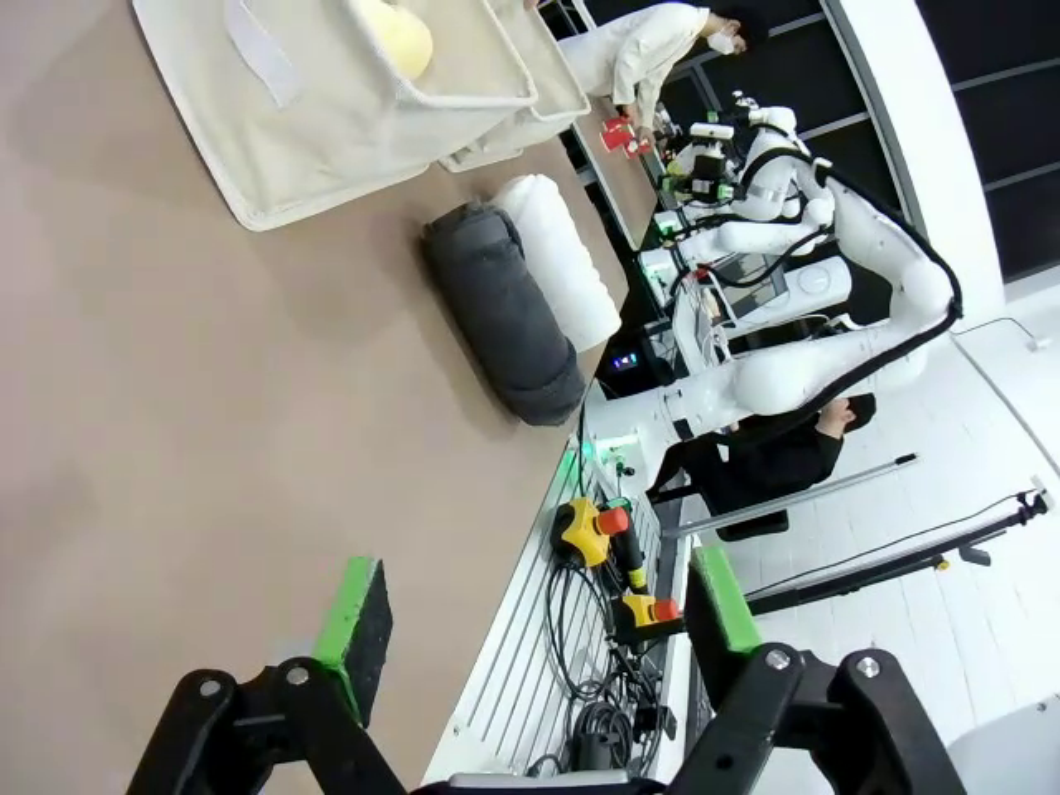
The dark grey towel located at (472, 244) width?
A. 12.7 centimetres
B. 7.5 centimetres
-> B
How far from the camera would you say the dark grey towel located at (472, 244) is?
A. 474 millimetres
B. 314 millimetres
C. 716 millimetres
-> A
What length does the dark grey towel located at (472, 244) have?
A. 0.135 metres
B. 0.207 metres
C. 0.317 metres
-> B
